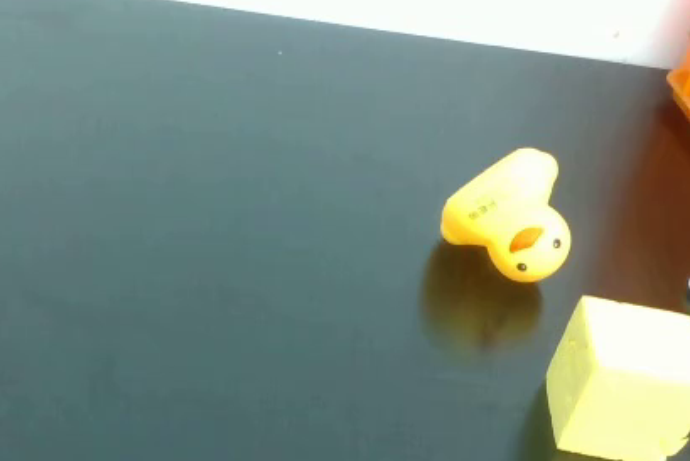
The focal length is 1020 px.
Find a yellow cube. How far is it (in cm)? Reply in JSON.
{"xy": [631, 387], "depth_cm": 31.4}
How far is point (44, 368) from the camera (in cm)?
32.4
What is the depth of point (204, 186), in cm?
42.7
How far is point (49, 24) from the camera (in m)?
0.527
